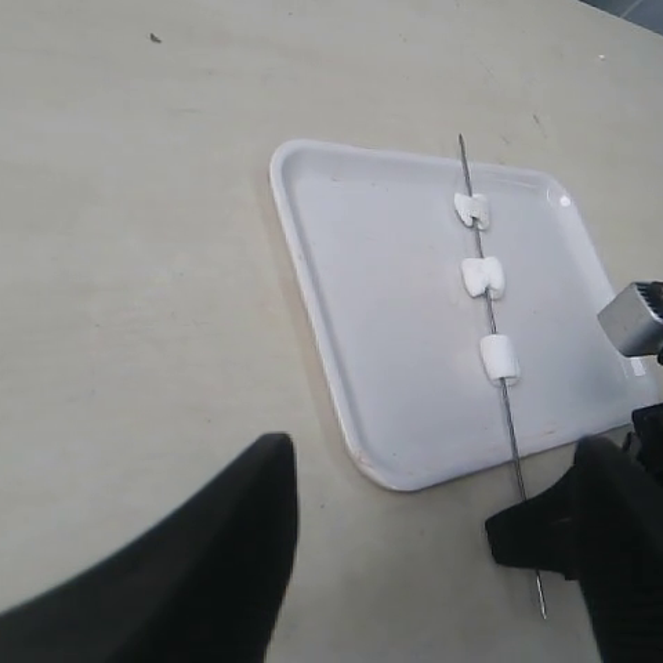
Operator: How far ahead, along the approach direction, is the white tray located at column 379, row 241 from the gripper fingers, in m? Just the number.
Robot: 0.270
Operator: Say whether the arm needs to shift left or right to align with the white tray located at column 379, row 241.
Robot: left
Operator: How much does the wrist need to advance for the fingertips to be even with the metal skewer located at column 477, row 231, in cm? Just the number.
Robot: 33.0
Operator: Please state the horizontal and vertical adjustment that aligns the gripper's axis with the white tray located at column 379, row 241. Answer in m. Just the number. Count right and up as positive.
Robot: (-0.031, -0.031)
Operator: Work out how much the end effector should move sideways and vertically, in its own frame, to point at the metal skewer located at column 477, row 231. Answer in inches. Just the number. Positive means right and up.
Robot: (+1.1, -1.6)
